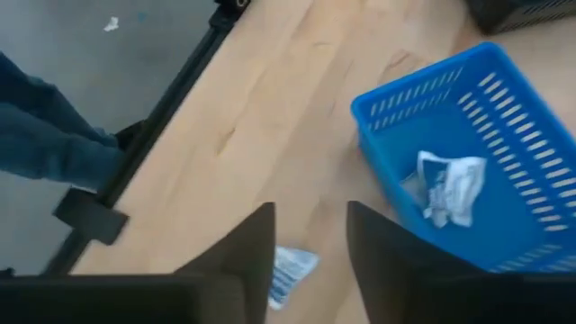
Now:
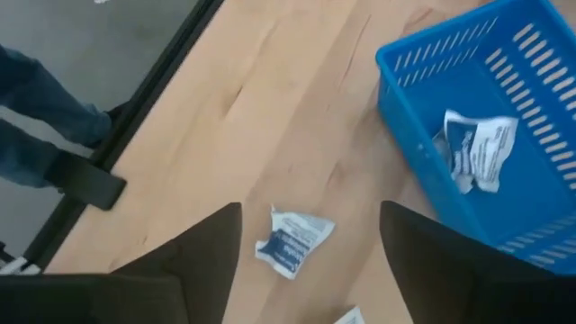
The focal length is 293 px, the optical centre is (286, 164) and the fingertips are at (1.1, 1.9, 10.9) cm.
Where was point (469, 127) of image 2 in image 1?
[442, 166]
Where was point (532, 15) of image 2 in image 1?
[493, 66]
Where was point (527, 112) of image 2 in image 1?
[496, 150]
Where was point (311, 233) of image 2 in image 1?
[297, 265]
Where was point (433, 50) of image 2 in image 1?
[406, 96]
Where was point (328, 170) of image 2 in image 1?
[312, 205]
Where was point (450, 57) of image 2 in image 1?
[424, 100]
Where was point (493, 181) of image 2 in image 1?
[466, 215]
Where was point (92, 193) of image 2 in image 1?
[96, 228]
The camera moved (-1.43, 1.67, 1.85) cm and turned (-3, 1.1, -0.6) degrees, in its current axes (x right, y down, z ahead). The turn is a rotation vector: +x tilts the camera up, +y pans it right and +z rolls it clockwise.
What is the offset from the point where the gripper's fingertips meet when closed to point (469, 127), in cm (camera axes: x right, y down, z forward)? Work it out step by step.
Same point in image 1: (442, 166)
Lens distortion: small
Corrected for the turn = (442, 166) rotated by (3, -1.1, 0.6) degrees = (435, 152)
Parallax in x = 435 - 469 = -34 px
Pixels from centre = 435 - 286 = 149 px
Depth = (focal length · move right - pixels from centre · move ahead) / parallax = (293 · (-1.43) - 149 · 1.85) / (-34) = (-418.99 - 275.65) / (-34) = -694.64 / (-34) = 20.4 cm
Right of the camera = (x - centre x) · depth / focal length = (469 - 286) · 20.4 / 293 = 12.7 cm
Down from the camera = (y - centre y) · depth / focal length = (127 - 164) · 20.4 / 293 = -2.6 cm
From the fingertips = (right, down, depth) - fingertips = (12.7, -2.6, 20.4) - (1.1, 1.9, 10.9) = (11.6, -4.5, 9.5) cm
Between the fingers? no
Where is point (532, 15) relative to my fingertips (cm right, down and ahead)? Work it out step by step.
Same point in image 1: (493, 66)
Lens distortion: small
Corrected for the turn = (493, 66) rotated by (3, -1.1, 0.6) degrees = (490, 52)
Parallax in x = 490 - 532 = -42 px
Pixels from centre = 490 - 286 = 204 px
Depth = (focal length · move right - pixels from centre · move ahead) / parallax = (293 · (-1.43) - 204 · 1.85) / (-42) = (-418.99 - 377.4) / (-42) = -796.39 / (-42) = 19.0 cm
Right of the camera ≈ 16.1 cm
Down from the camera ≈ -9.7 cm
From the fingertips = (right, down, depth) - fingertips = (16.1, -9.7, 19.0) - (1.1, 1.9, 10.9) = (15.0, -11.6, 8.1) cm
Between the fingers? no
